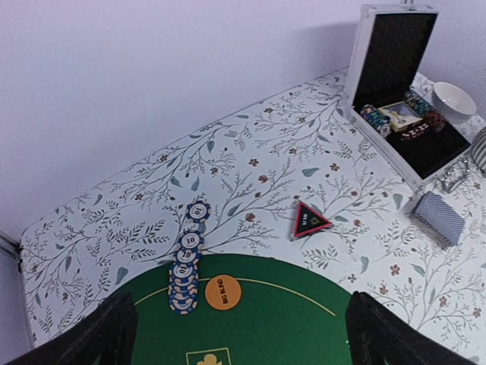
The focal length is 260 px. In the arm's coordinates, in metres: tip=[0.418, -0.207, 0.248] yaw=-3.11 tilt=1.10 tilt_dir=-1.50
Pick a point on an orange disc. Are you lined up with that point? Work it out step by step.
Orange disc: pixel (223, 289)
Where the gripper would land, going straight down: (259, 337)
Gap right in the image ≈ -0.046 m
Gap up in the image ≈ 0.065 m
Image right, in the arm's axes = (cos(yaw), sin(yaw)) = (cos(-3.11), sin(-3.11)) = (-1.000, -0.032)
Image up, in the arm's axes = (-sin(yaw), cos(yaw)) = (0.032, -1.000)
Move = gap right * image right + gap up * image up = -0.046 * (-1.000, -0.032) + 0.065 * (0.032, -1.000) = (0.048, -0.064) m
Target = tip + move = (0.418, -0.207) + (0.048, -0.064) = (0.466, -0.271) m
Length of the move = sqrt(0.048^2 + (-0.064)^2) = 0.080 m
Lined up (within 0.02 m)? 0.080 >= 0.02, so no
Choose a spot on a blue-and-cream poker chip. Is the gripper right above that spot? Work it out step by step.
Blue-and-cream poker chip: pixel (198, 212)
Where the gripper would land, going straight down: (259, 337)
Gap right in the image ≈ -0.089 m
Gap up in the image ≈ 0.188 m
Image right, in the arm's axes = (cos(yaw), sin(yaw)) = (cos(-3.11), sin(-3.11)) = (-1.000, -0.032)
Image up, in the arm's axes = (-sin(yaw), cos(yaw)) = (0.032, -1.000)
Move = gap right * image right + gap up * image up = -0.089 * (-1.000, -0.032) + 0.188 * (0.032, -1.000) = (0.095, -0.185) m
Target = tip + move = (0.418, -0.207) + (0.095, -0.185) = (0.513, -0.392) m
Length of the move = sqrt(0.095^2 + (-0.185)^2) = 0.208 m
Lined up (within 0.02 m)? 0.208 >= 0.02, so no
